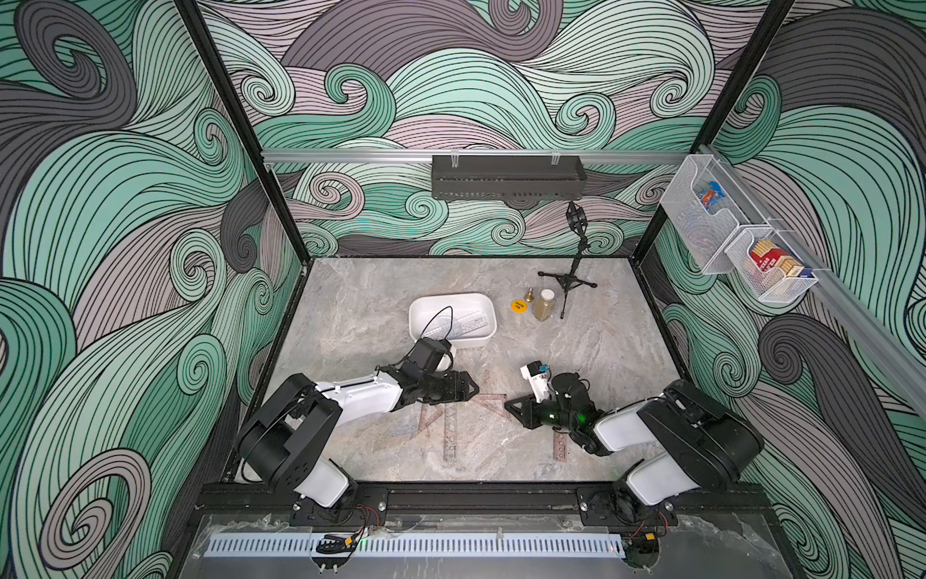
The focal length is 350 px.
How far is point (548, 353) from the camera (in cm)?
99.4
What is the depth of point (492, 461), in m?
0.81
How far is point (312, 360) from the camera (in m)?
0.97
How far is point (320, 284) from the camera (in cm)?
116.3
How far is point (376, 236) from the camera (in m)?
1.24
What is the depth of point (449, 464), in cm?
80.6
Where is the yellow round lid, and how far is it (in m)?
(517, 306), 1.099 m
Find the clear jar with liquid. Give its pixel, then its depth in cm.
(544, 307), 100.5 cm
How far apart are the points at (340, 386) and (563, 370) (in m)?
0.64
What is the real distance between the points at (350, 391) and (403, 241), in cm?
76.3
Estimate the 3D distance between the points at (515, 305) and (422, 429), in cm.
46.3
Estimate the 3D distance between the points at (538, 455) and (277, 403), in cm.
60.6
